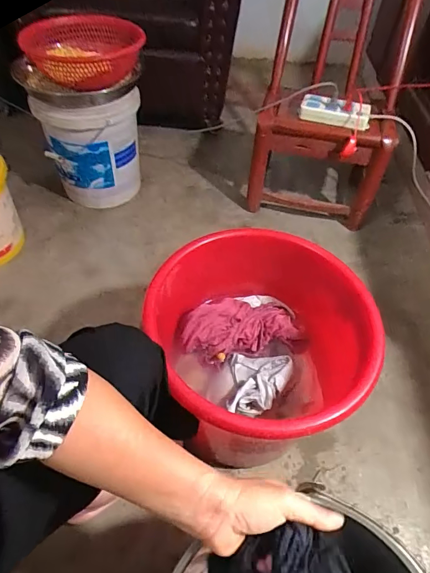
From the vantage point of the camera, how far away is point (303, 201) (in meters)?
1.198

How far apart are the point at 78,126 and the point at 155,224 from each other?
1.108 ft

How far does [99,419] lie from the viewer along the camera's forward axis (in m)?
0.353

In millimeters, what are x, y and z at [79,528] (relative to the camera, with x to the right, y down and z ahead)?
(-237, 424, 673)

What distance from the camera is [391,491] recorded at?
2.475 feet

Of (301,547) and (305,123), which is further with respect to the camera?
(305,123)

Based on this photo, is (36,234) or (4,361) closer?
(4,361)

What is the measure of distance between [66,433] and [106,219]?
0.900 m

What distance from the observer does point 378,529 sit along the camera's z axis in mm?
455

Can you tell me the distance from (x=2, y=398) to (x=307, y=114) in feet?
3.418

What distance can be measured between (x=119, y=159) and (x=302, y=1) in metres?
0.779

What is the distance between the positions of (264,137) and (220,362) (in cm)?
66.6

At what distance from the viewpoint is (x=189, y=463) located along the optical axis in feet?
1.170

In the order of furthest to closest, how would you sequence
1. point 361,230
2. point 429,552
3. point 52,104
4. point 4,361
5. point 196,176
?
point 196,176
point 361,230
point 52,104
point 429,552
point 4,361

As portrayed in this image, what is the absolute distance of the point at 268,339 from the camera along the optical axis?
73.3 centimetres

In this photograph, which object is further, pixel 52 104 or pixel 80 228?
pixel 80 228

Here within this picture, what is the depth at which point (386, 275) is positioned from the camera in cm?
112.6

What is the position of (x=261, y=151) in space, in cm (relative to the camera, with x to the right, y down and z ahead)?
(13.6, -39.3, 111.9)

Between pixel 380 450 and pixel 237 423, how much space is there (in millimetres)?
477

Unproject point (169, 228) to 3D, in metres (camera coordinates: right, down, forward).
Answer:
(-0.139, -0.178, 1.180)

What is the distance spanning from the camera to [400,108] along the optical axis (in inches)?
45.77

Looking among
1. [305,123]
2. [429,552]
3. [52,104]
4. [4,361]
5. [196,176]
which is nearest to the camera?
[4,361]

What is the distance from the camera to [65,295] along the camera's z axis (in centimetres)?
104.5
